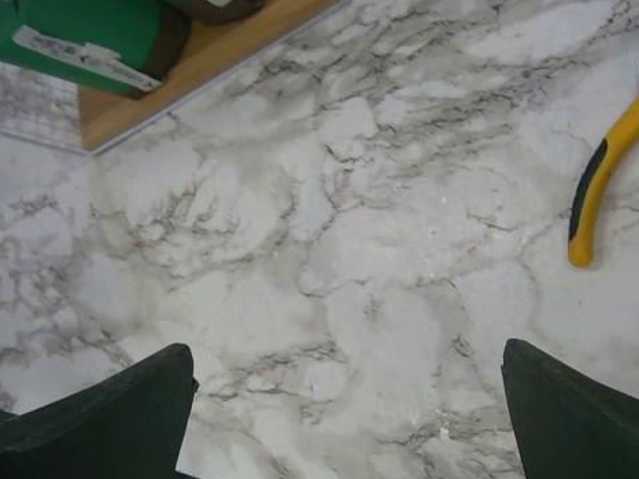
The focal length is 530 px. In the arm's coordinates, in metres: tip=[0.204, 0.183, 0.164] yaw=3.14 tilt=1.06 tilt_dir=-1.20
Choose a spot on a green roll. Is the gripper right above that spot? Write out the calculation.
Green roll: at (70, 20)
Going straight down, the gripper lands at: (514, 339)
Gap right in the picture ≈ -0.248 m
Gap up in the picture ≈ 0.209 m
Picture right, in the arm's axes = (cos(yaw), sin(yaw)) = (cos(3.14), sin(3.14)) = (-1.000, 0.002)
Picture up, in the arm's axes = (-sin(yaw), cos(yaw)) = (-0.002, -1.000)
Move = gap right × picture right + gap up × picture up = -0.248 × (-1.000, 0.002) + 0.209 × (-0.002, -1.000) = (0.248, -0.209) m
Target = tip + move = (0.204, 0.183) + (0.248, -0.209) = (0.452, -0.026) m
Distance to move = √(0.248² + (-0.209)²) = 0.324 m
Lined up (within 0.02 m)? 0.324 ≥ 0.02, so no
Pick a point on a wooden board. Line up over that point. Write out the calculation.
Wooden board: at (297, 0)
Going straight down, the gripper lands at: (514, 339)
Gap right in the picture ≈ -0.128 m
Gap up in the picture ≈ 0.223 m
Picture right, in the arm's axes = (cos(yaw), sin(yaw)) = (cos(3.14), sin(3.14)) = (-1.000, 0.002)
Picture up, in the arm's axes = (-sin(yaw), cos(yaw)) = (-0.002, -1.000)
Move = gap right × picture right + gap up × picture up = -0.128 × (-1.000, 0.002) + 0.223 × (-0.002, -1.000) = (0.128, -0.223) m
Target = tip + move = (0.204, 0.183) + (0.128, -0.223) = (0.332, -0.040) m
Distance to move = √(0.128² + (-0.223)²) = 0.257 m
Lined up before the move (within 0.02 m)? 0.257 ≥ 0.02, so no
